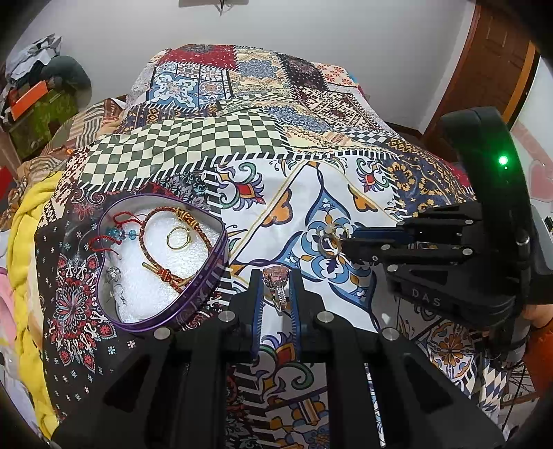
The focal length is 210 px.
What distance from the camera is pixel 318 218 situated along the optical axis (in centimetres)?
18.7

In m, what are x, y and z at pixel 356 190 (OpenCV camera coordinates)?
(0.083, -0.034, 0.210)

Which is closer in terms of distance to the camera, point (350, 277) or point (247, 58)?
point (350, 277)

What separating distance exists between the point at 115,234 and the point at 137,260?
3.2cm

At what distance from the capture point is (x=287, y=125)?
10.11 inches

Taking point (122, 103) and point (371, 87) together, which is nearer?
point (122, 103)

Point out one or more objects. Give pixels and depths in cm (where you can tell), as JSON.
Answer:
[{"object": "pink stone", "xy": [275, 275], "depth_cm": 12.6}, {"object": "yellow blanket", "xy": [24, 241]}, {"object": "wooden door", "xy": [490, 69]}, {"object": "gold ring", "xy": [178, 238]}, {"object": "purple heart-shaped tin", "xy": [207, 294], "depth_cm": 13.2}, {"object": "braided red bracelet", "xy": [198, 226]}]

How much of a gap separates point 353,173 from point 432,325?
174 millimetres

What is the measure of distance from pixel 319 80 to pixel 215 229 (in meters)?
0.66

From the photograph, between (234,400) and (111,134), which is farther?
(111,134)

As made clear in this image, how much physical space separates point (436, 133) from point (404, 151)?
1.94 metres

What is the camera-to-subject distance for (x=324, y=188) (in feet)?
0.64

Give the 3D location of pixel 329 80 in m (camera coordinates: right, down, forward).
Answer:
(0.174, -0.477, 0.582)

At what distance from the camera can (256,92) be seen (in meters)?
0.46

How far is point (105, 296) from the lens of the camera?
94mm

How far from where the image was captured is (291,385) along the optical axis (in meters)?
0.11

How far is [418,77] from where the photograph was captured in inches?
49.26

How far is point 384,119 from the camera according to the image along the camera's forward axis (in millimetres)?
1670
